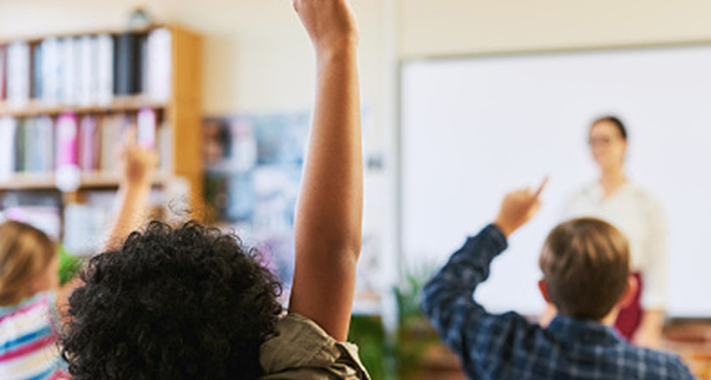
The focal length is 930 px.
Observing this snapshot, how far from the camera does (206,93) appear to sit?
16.2 ft

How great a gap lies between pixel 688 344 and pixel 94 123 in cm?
313

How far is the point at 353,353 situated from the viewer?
0.75 meters

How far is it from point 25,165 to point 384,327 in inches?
90.8

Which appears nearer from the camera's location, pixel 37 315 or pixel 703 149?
pixel 37 315

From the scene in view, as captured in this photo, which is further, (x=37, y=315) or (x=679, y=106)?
(x=679, y=106)

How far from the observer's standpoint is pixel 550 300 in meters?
1.47

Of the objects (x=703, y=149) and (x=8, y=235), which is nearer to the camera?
(x=8, y=235)

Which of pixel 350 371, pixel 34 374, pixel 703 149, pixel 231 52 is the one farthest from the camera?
pixel 231 52

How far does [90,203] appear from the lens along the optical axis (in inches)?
198

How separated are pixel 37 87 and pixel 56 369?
12.1 feet

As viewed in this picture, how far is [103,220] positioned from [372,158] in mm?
1493

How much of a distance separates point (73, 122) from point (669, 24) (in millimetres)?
3071

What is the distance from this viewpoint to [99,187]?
16.6 feet

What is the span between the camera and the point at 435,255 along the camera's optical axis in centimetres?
406

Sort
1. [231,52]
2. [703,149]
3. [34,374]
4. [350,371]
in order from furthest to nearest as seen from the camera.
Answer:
1. [231,52]
2. [703,149]
3. [34,374]
4. [350,371]

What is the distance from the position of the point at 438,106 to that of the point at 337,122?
3283 millimetres

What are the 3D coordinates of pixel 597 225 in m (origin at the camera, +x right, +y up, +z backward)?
(0.38, -0.06, -1.46)

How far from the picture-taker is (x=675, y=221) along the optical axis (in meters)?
3.71

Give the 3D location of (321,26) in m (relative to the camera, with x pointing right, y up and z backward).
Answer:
(-0.03, 0.14, -0.81)

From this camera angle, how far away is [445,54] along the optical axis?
4.03 metres

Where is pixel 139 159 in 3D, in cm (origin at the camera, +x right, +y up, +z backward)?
(-41, 6, -177)

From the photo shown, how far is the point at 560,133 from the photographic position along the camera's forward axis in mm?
3865
